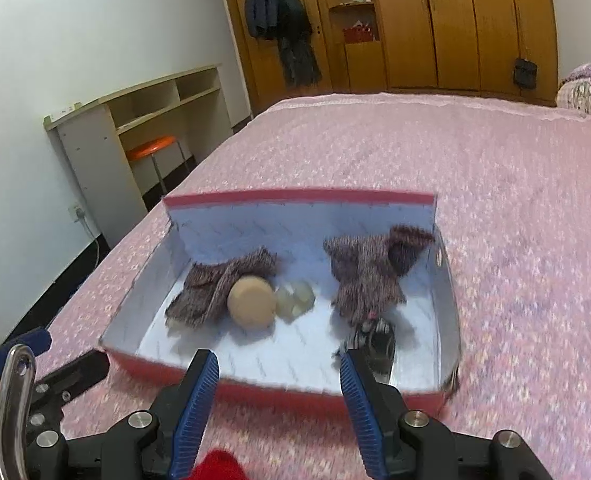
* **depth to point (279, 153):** 69.4 centimeters
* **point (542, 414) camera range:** 16.5 centimeters
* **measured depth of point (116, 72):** 149.1 centimeters
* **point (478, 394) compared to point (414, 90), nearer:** point (478, 394)
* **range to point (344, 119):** 89.2 centimeters
